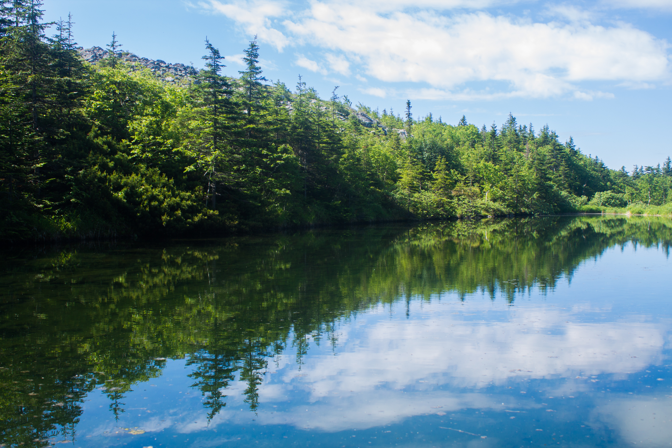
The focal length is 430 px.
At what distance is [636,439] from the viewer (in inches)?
192

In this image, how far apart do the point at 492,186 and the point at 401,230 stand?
1707 inches

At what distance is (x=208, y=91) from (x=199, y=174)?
22.2 ft

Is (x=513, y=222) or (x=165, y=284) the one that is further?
(x=513, y=222)

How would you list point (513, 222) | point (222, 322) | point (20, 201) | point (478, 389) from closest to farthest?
point (478, 389)
point (222, 322)
point (20, 201)
point (513, 222)

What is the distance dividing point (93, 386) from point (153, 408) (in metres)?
1.29

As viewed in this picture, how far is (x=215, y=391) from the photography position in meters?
6.20

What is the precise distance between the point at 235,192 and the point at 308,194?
43.9 ft

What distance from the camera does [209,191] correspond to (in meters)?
35.7

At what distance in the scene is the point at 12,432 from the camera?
16.3ft

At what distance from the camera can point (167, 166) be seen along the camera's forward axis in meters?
33.2

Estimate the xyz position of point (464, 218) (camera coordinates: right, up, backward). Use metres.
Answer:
(20.20, 0.86, -68.50)

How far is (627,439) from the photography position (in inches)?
193

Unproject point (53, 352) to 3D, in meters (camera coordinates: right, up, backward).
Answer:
(-4.89, -2.24, -7.54)

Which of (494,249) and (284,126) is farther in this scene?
(284,126)

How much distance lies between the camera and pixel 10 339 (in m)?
8.20

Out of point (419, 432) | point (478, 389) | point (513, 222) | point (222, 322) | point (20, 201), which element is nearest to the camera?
point (419, 432)

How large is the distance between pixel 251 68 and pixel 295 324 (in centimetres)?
3793

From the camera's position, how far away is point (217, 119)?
1382 inches

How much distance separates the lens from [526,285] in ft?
45.2

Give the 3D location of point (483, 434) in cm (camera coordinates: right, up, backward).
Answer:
(170, -242, -499)

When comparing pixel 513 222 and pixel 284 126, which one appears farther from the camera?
pixel 513 222

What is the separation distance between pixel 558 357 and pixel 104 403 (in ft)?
23.2
